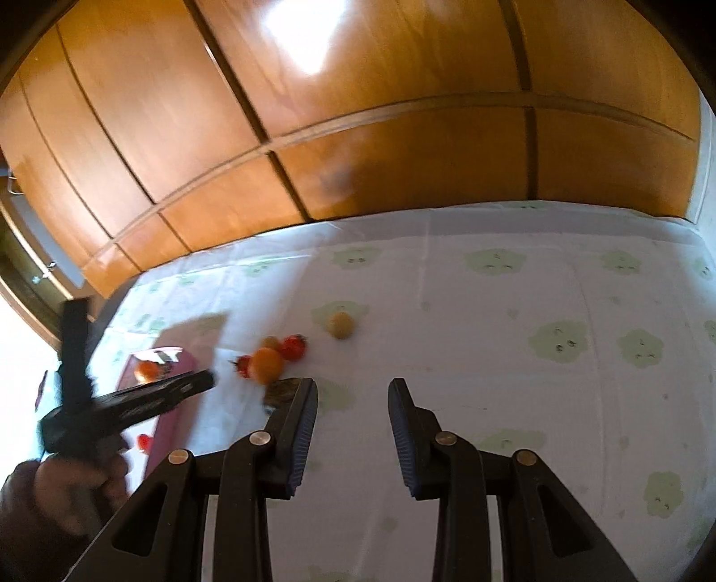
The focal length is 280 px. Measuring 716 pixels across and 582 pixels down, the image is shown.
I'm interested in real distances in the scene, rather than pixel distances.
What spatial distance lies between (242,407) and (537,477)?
11.16 inches

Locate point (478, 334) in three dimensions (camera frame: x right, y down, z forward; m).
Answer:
(0.119, 0.020, 0.240)

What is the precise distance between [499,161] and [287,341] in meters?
0.363

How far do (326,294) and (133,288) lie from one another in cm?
75.9

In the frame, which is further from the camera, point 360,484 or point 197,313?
point 197,313

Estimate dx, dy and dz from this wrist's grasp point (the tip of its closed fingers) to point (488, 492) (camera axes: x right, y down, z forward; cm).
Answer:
(4.0, 1.8, -6.6)

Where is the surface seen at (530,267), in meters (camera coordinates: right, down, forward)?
(0.201, -0.051, 0.261)

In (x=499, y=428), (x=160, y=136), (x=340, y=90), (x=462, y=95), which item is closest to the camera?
(x=499, y=428)

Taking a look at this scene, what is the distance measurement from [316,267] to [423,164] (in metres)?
0.213

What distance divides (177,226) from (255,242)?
267 millimetres

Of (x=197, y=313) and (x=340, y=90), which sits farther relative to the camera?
(x=197, y=313)

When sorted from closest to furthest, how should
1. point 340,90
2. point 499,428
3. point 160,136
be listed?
point 499,428 < point 340,90 < point 160,136

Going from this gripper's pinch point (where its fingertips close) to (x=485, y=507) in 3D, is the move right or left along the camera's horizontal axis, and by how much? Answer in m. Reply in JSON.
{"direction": "right", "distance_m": 0.030}

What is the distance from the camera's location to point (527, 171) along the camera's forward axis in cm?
29.3

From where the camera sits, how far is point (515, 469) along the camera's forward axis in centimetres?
6.1

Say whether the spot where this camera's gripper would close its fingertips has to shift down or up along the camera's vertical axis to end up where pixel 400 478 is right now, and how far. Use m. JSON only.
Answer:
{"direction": "down", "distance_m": 0.093}

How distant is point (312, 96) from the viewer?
0.284 m

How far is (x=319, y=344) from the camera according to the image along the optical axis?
11.57 inches

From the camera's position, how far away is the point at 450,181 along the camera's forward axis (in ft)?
1.140

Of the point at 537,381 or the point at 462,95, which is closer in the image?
the point at 537,381

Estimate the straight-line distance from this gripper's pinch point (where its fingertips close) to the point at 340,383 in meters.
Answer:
0.133

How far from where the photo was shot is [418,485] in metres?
0.064

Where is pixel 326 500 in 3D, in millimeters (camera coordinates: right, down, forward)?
(-22, 156, 190)

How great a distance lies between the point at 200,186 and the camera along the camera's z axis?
446 mm

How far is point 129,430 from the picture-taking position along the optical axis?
0.299 metres

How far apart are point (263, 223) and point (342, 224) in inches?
7.20

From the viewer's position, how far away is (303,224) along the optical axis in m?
0.459
